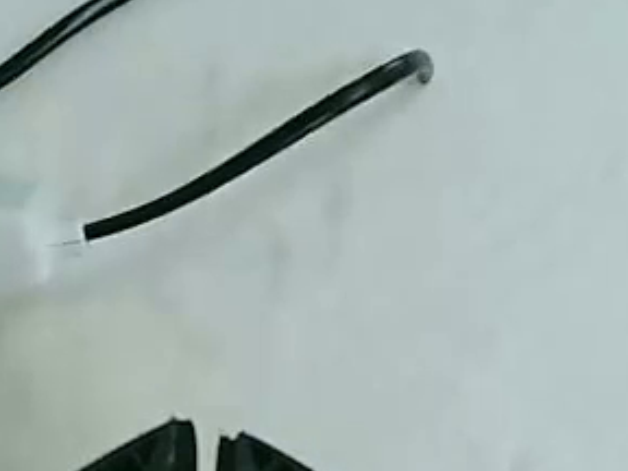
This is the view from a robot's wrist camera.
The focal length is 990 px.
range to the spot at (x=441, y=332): 23.8 centimeters
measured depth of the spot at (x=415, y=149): 25.7 centimeters
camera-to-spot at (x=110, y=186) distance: 24.4 centimeters
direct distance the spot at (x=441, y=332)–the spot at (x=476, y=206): 3.5 centimeters
